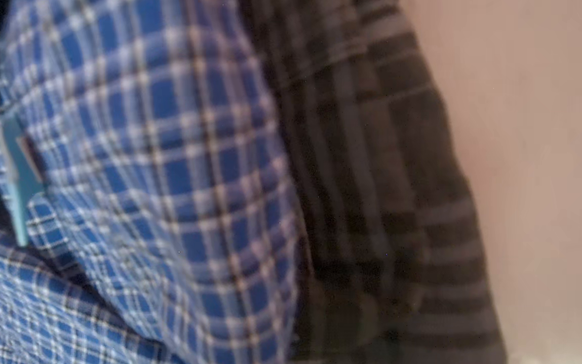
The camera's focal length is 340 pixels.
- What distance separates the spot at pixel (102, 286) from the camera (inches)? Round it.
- 3 in.
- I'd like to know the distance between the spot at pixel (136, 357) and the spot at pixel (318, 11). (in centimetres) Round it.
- 9 cm.
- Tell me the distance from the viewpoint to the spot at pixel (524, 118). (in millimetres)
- 92 mm.
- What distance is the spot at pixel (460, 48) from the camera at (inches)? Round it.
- 4 in.
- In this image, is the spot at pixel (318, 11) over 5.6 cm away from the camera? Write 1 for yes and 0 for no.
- 1
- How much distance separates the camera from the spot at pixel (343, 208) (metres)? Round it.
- 0.08 m.
